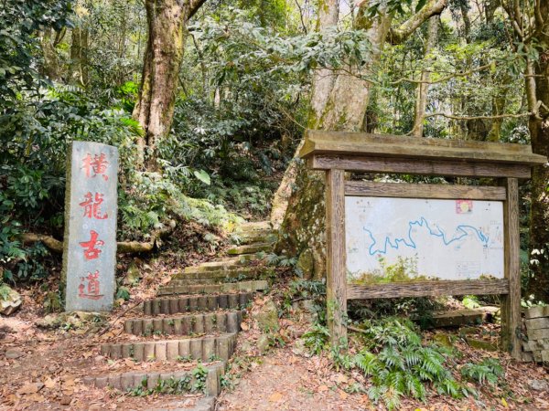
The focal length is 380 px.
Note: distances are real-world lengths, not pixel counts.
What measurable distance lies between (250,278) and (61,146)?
12.7 feet

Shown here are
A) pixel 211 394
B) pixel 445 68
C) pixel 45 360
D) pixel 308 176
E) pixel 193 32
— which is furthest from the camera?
pixel 445 68

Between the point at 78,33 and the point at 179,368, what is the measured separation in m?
12.3

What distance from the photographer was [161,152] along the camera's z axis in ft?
25.4

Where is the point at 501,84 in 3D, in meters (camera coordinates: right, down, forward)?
(5.81, -3.10, 9.62)

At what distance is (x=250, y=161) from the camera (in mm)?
12109

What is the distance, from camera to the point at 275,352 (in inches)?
159

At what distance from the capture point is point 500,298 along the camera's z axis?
4656mm

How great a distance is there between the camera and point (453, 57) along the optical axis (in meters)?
8.30

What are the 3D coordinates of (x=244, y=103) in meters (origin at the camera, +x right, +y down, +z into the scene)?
(-0.92, -3.17, 11.67)

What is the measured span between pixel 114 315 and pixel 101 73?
9.86 metres

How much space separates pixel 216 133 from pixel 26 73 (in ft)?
18.0

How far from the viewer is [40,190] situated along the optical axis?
5.53 meters

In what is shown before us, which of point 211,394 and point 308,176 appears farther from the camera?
point 308,176

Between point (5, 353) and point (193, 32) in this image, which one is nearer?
point (5, 353)

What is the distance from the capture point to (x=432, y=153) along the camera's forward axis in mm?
4219

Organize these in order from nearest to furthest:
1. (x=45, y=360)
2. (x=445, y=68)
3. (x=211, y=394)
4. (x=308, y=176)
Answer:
(x=211, y=394)
(x=45, y=360)
(x=308, y=176)
(x=445, y=68)

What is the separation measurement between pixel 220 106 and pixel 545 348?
9.92 m

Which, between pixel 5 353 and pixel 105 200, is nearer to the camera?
pixel 5 353

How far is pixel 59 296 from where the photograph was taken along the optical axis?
17.2 feet

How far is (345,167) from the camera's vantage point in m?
4.11

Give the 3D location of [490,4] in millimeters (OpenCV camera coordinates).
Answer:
(7020, -6545, 12203)

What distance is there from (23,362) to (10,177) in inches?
108
